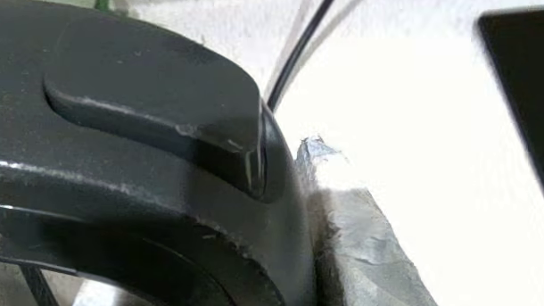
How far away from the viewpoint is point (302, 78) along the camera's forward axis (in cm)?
46.8

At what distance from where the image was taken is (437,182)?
0.418 metres

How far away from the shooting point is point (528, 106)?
452mm

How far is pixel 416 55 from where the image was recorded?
48.1 cm

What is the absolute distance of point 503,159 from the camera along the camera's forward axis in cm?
43.0

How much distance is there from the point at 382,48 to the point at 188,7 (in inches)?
6.48

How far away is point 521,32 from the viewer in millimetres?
493

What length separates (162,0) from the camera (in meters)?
0.498

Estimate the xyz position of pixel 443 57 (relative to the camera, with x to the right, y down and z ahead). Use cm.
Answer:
(13.1, -7.3, 48.0)

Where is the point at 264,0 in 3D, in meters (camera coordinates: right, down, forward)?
(-0.009, -0.130, 0.510)

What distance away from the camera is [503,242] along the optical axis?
1.295 feet

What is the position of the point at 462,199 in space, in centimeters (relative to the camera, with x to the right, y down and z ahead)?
(12.7, 3.2, 41.2)

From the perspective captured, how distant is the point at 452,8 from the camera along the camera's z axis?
50.9 centimetres

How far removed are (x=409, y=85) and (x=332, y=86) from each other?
0.058m
